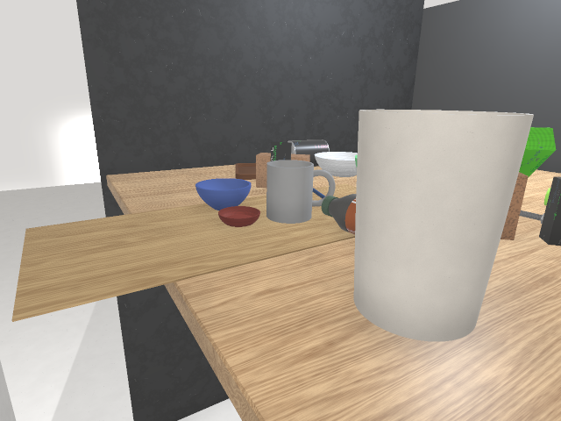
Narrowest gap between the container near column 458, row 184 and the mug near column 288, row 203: 18 cm
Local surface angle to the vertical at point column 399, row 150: 2°
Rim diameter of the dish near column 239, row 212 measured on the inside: 6 cm
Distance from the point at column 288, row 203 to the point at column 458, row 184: 31 cm
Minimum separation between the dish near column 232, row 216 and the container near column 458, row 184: 20 cm
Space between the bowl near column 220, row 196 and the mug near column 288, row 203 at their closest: 4 cm
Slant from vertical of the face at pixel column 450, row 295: 3°
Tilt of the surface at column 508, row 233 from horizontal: 90°
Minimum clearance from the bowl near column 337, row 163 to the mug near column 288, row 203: 27 cm
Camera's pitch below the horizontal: 17°
